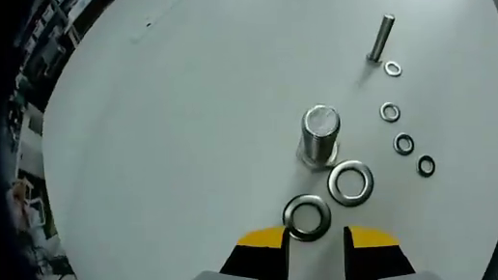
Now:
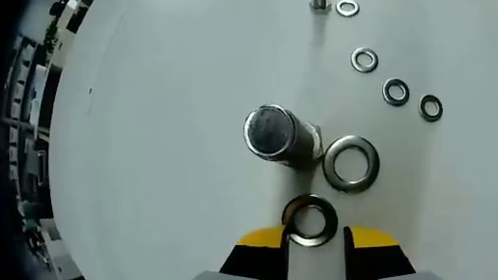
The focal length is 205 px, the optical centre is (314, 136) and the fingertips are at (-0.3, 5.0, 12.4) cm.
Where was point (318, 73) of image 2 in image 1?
[352, 108]
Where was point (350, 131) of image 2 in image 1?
[359, 158]
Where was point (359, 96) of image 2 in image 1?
[375, 136]
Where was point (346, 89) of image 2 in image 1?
[368, 128]
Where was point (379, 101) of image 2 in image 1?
[389, 146]
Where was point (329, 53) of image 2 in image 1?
[365, 97]
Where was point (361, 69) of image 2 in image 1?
[385, 117]
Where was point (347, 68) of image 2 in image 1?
[375, 113]
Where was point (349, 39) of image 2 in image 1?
[385, 92]
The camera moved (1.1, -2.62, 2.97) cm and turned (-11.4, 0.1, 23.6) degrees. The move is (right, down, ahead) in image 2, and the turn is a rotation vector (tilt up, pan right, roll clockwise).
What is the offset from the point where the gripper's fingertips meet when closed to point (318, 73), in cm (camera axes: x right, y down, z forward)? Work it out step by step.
Same point in image 1: (352, 108)
Lens distortion: small
Without the rotation = (352, 108) rotated by (11.4, -0.1, -23.6) degrees = (330, 52)
Parallax in y = 52 - 73 = -21 px
Pixels from centre = 52 - 136 = -84 px
Depth = (focal length * move down - pixels from centre * move ahead) / parallax = (205 * (-2.62) - (-84) * 2.97) / (-21) = (-537.1 - (-249.48)) / (-21) = -287.62 / (-21) = 13.7 cm
Right of the camera: about 0.3 cm
Down from the camera: about -4.4 cm
Offset = (right, down, depth) - fingertips = (0.3, -4.4, 13.7) - (-0.3, 5.0, 12.4) = (0.6, -9.4, 1.3) cm
Would closing now pinch that exact spot? no
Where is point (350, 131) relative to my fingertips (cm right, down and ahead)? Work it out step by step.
Same point in image 1: (359, 158)
Lens distortion: small
Without the rotation = (359, 158) rotated by (11.4, -0.1, -23.6) degrees = (356, 98)
Parallax in y = 98 - 131 = -33 px
Pixels from centre = 98 - 136 = -38 px
Depth = (focal length * move down - pixels from centre * move ahead) / parallax = (205 * (-2.62) - (-38) * 2.97) / (-33) = (-537.1 - (-112.86)) / (-33) = -424.24 / (-33) = 12.9 cm
Right of the camera = (x - centre x) * depth / focal length = (350 - 314) * 12.9 / 205 = 2.3 cm
Down from the camera = (y - centre y) * depth / focal length = (131 - 136) * 12.9 / 205 = -0.3 cm
Offset = (right, down, depth) - fingertips = (2.3, -0.3, 12.9) - (-0.3, 5.0, 12.4) = (2.6, -5.3, 0.5) cm
Would closing now pinch that exact spot? no
